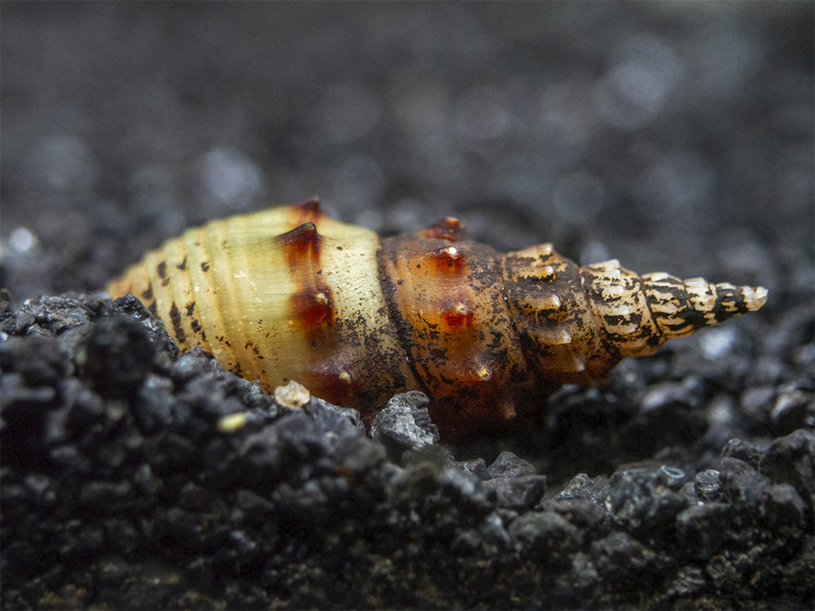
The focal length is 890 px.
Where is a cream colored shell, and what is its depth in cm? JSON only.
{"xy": [412, 313], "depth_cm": 3.7}
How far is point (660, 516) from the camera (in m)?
0.033
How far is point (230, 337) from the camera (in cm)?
3.6
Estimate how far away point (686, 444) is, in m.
0.043
